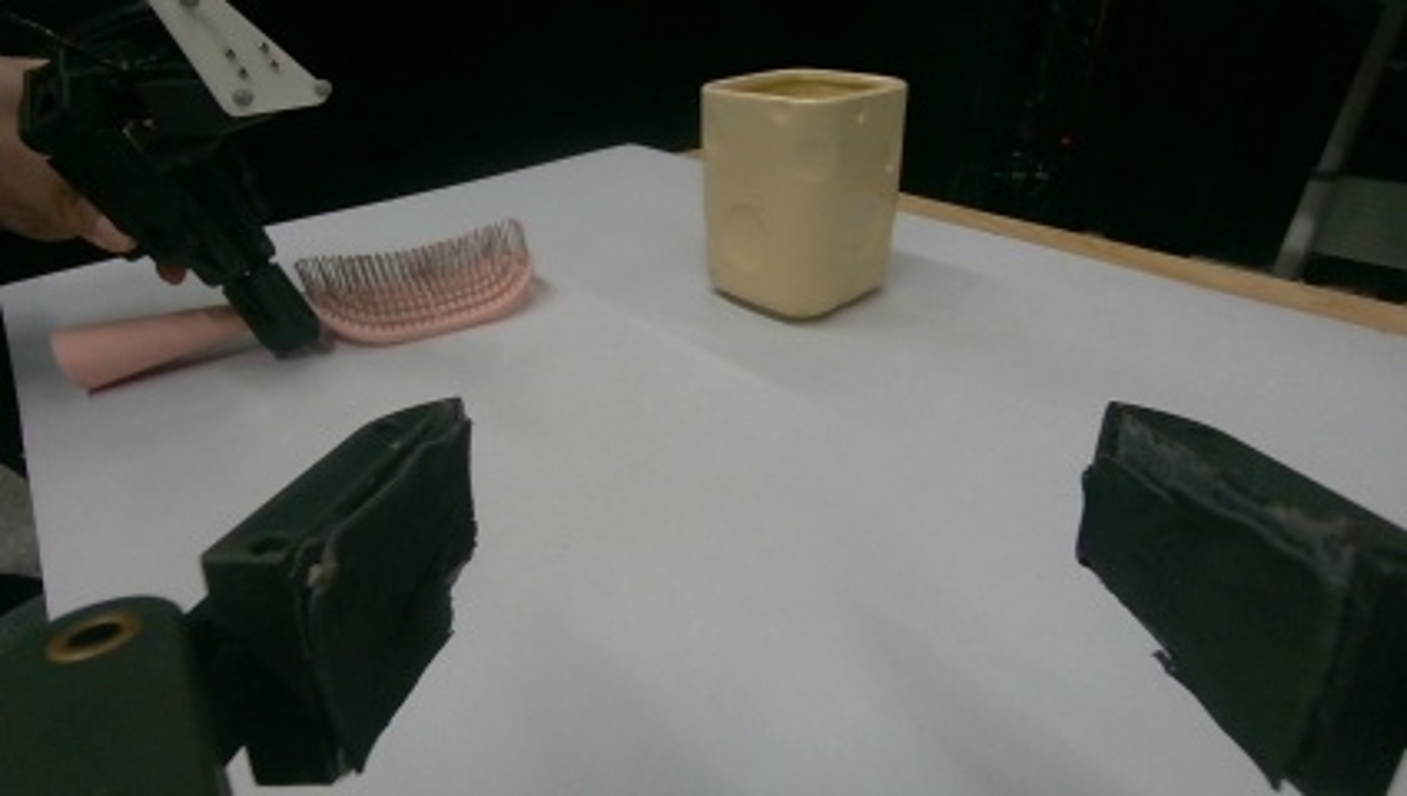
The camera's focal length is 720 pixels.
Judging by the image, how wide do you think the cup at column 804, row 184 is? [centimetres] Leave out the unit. 9.6
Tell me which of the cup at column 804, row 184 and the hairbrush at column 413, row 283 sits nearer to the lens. cup
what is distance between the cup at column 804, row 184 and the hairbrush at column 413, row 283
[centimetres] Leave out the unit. 22.4
